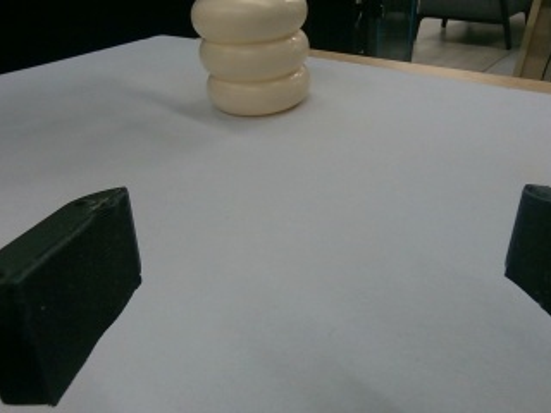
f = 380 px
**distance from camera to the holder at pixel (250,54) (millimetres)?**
319 mm

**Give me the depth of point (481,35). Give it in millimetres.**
3262 mm

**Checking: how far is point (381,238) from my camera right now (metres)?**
0.203 m

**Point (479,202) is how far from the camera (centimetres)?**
21.8 cm

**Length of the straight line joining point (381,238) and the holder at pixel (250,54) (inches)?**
8.0 in

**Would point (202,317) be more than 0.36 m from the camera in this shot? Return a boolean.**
false

